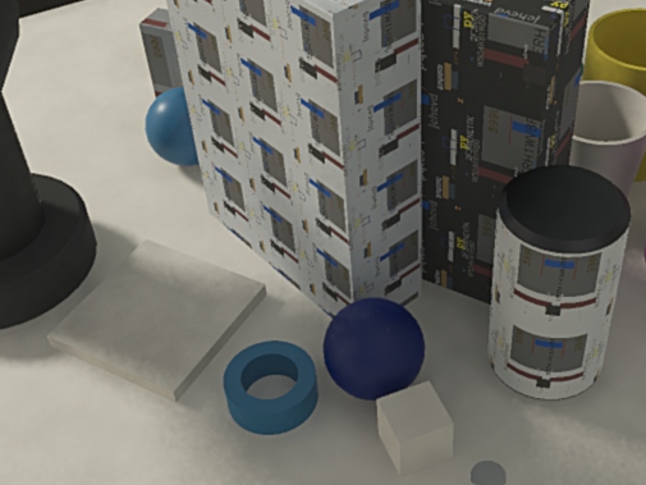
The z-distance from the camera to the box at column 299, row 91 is 0.476 m.
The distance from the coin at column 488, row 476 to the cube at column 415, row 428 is 0.048 m.
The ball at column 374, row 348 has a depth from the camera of 0.497 m.
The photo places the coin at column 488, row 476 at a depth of 0.491 m.
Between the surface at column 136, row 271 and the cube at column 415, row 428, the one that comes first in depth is the cube at column 415, row 428.
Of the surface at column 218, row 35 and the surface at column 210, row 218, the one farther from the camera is the surface at column 210, row 218.
